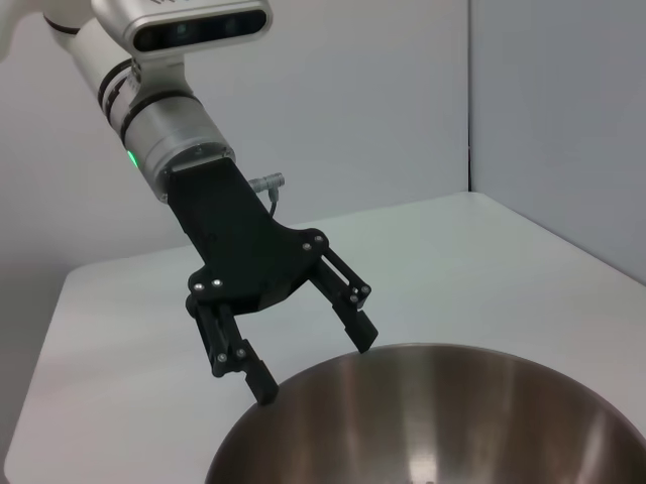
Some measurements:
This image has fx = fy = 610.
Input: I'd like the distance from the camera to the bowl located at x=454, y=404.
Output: Around 38 cm.
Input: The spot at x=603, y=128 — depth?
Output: Around 64 cm.
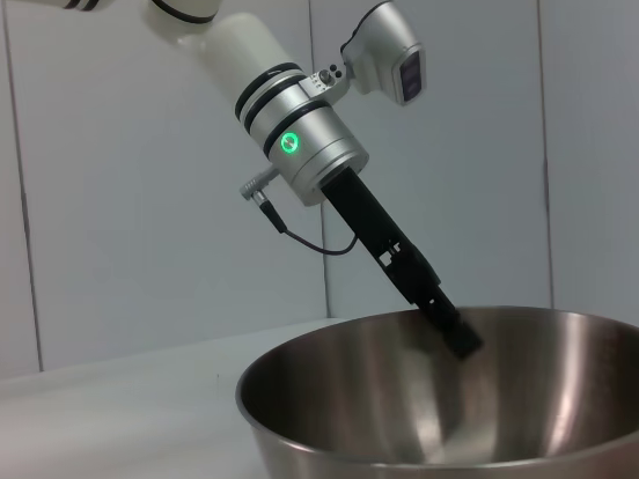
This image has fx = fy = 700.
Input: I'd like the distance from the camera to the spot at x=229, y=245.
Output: Around 96 cm.
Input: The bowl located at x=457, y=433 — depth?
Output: Around 44 cm.
